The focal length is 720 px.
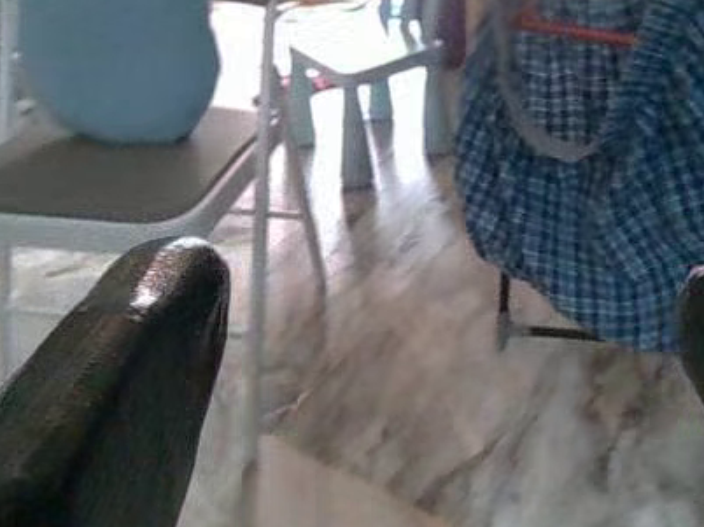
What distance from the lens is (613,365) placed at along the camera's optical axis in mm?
1064

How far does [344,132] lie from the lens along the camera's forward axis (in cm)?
142.5

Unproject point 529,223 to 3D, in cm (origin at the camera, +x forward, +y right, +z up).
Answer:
(65.1, 16.6, 3.8)

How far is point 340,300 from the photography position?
1.230 metres

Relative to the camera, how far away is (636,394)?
1.015 meters

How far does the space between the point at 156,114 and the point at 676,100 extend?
64.2 cm

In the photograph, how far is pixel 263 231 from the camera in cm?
94.2

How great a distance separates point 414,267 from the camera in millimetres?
1287

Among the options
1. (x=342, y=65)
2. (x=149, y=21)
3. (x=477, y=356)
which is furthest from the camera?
(x=342, y=65)

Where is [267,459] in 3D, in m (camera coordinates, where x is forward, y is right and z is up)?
(0.991, -0.114, -0.267)

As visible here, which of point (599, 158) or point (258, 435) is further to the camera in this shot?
point (258, 435)

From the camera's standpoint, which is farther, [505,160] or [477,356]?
[477,356]

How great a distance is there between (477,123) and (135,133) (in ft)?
1.581

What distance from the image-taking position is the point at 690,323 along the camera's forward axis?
9.8cm

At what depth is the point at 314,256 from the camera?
120.9 centimetres

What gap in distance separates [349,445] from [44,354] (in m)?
0.955

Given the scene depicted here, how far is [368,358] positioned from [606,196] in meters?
0.602

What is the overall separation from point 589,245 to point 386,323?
588mm

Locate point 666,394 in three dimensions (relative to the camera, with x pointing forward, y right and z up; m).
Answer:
(1.010, 0.461, -0.193)

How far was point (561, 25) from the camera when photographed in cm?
56.7

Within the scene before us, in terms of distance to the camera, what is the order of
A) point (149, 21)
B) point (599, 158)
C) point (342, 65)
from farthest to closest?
point (342, 65), point (149, 21), point (599, 158)

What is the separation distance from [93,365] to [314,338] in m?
1.099

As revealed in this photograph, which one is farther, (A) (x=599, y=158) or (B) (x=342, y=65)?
(B) (x=342, y=65)
